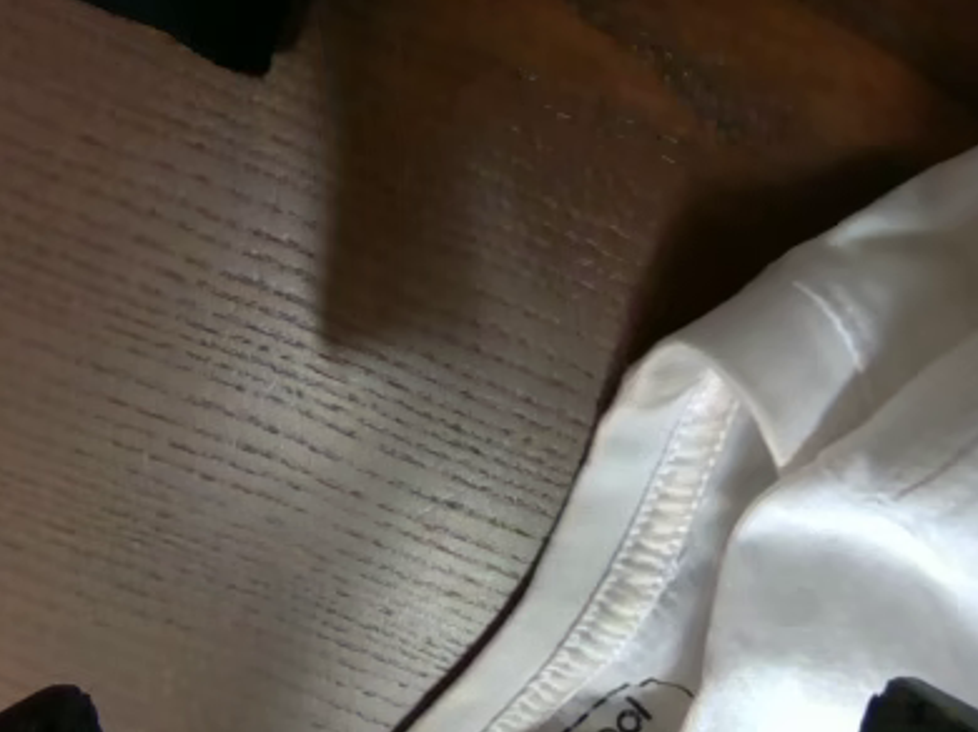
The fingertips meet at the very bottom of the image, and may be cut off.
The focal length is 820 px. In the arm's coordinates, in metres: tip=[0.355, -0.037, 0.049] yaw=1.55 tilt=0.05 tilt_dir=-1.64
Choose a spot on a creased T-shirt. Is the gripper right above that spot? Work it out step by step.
Creased T-shirt: pixel (931, 477)
Spot straight below the gripper: (493, 478)
Error right in the picture ≈ 0.062 m
Error up in the picture ≈ 0.019 m
Picture right, in the arm's axes = (cos(yaw), sin(yaw)) = (cos(1.55), sin(1.55)) = (0.021, 1.000)
Picture up, in the arm's axes = (-sin(yaw), cos(yaw)) = (-1.000, 0.021)
Move = error right * picture right + error up * picture up = 0.062 * (0.021, 1.000) + 0.019 * (-1.000, 0.021) = (-0.018, 0.062) m
New position = tip + move = (0.355, -0.037) + (-0.018, 0.062) = (0.337, 0.025) m
Length of the move = sqrt((-0.018)^2 + 0.062^2) = 0.065 m
Lined up (within 0.02 m)? 0.065 >= 0.02, so no
